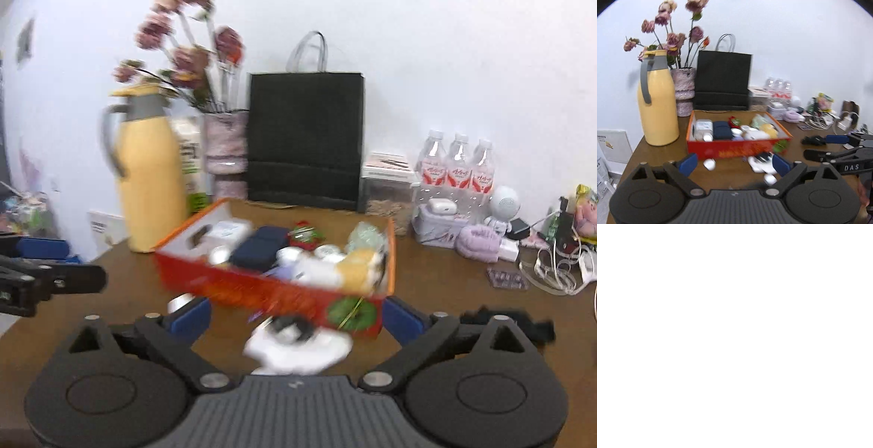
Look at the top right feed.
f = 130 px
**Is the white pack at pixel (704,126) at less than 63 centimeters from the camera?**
Yes

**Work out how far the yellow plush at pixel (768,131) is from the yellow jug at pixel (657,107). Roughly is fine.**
Around 38 centimeters

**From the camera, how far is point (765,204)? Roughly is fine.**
Around 5 centimeters

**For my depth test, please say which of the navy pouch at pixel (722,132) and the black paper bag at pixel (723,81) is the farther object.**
The black paper bag

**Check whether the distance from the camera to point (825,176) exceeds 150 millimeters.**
No

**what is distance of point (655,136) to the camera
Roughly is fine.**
Around 36 centimeters

